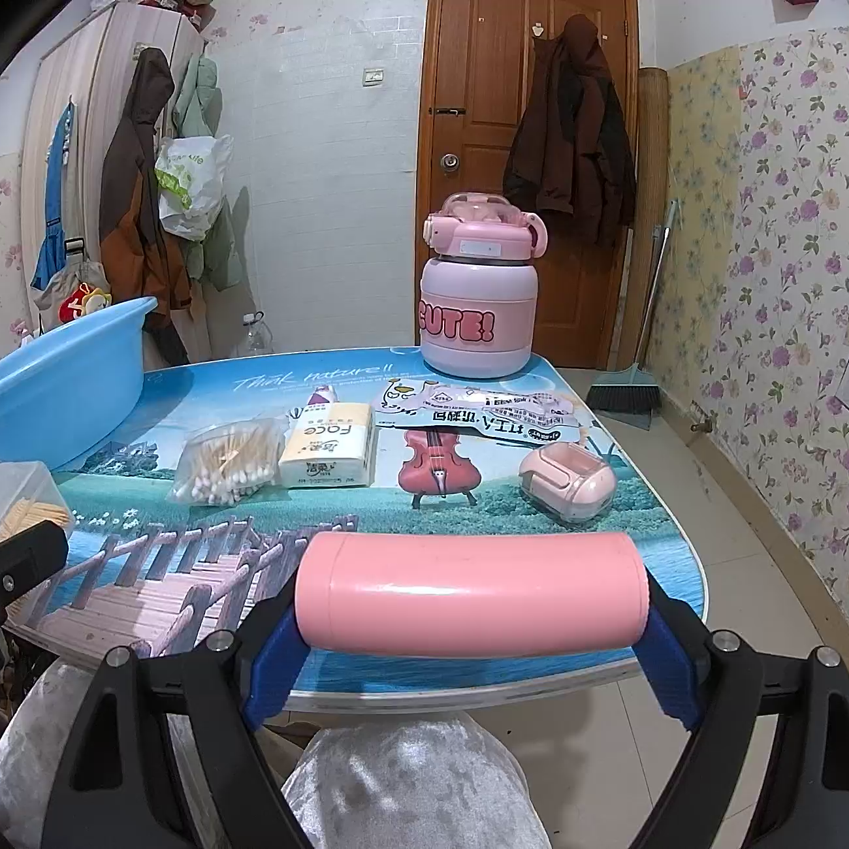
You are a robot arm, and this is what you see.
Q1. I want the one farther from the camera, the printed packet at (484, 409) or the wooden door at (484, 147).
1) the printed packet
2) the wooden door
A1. 2)

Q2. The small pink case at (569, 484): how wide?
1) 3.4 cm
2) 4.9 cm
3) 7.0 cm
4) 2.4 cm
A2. 2)

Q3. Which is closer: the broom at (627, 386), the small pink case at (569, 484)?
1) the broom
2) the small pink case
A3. 2)

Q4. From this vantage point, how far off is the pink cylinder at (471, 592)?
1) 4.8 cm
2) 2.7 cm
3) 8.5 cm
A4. 3)

